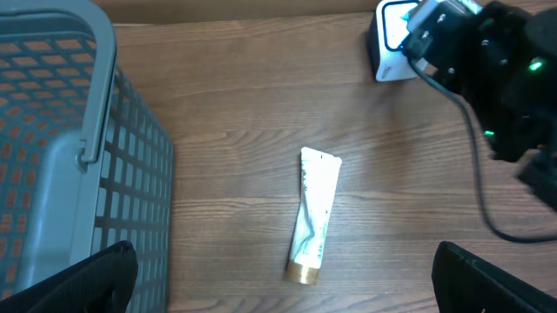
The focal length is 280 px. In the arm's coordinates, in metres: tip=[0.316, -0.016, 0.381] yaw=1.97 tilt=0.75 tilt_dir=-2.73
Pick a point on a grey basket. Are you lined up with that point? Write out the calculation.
Grey basket: at (85, 144)
Spot straight below the gripper: (282, 245)
Gap right in the picture ≈ -0.161 m
Gap up in the picture ≈ 0.080 m
Picture right, in the arm's axes = (cos(yaw), sin(yaw)) = (cos(1.97), sin(1.97)) = (-0.389, 0.921)
Picture up, in the arm's axes = (-sin(yaw), cos(yaw)) = (-0.921, -0.389)
Move = gap right × picture right + gap up × picture up = -0.161 × (-0.389, 0.921) + 0.080 × (-0.921, -0.389) = (-0.011, -0.179) m
Target = tip + move = (0.316, -0.016) + (-0.011, -0.179) = (0.305, -0.195) m
Length of the move = √((-0.011)² + (-0.179)²) = 0.179 m
Lined up (within 0.02 m)? 0.179 ≥ 0.02, so no
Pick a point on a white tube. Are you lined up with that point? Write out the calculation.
White tube: at (319, 163)
Spot straight below the gripper: (282, 245)
Gap right in the picture ≈ 0.061 m
Gap up in the picture ≈ 0.131 m
Picture right, in the arm's axes = (cos(yaw), sin(yaw)) = (cos(1.97), sin(1.97)) = (-0.389, 0.921)
Picture up, in the arm's axes = (-sin(yaw), cos(yaw)) = (-0.921, -0.389)
Move = gap right × picture right + gap up × picture up = 0.061 × (-0.389, 0.921) + 0.131 × (-0.921, -0.389) = (-0.144, 0.005) m
Target = tip + move = (0.316, -0.016) + (-0.144, 0.005) = (0.172, -0.011) m
Length of the move = √((-0.144)² + 0.005²) = 0.144 m
Lined up (within 0.02 m)? 0.144 ≥ 0.02, so no
